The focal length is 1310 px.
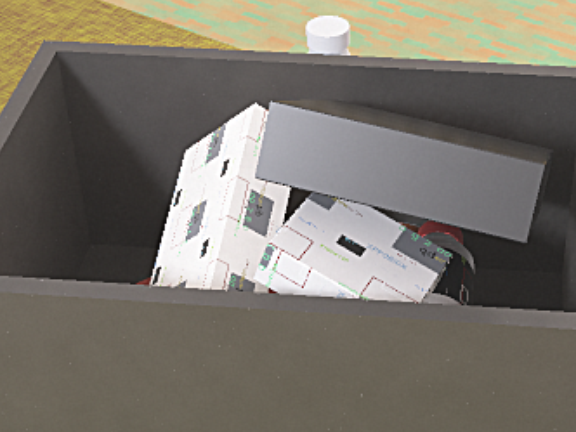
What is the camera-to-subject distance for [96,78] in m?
0.909

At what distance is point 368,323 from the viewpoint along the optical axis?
675 millimetres

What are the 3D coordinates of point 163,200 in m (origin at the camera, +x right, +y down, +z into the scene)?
(-0.090, -0.011, 0.964)

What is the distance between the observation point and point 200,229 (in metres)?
0.809

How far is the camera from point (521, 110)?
0.871 metres

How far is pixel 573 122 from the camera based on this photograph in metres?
0.870

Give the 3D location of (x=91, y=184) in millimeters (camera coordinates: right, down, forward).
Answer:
(-143, -23, 966)

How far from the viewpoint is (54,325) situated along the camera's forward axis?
2.327 feet

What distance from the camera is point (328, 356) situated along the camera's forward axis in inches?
27.31

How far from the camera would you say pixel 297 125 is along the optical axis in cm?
70.0

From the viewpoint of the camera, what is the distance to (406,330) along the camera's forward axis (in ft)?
2.212
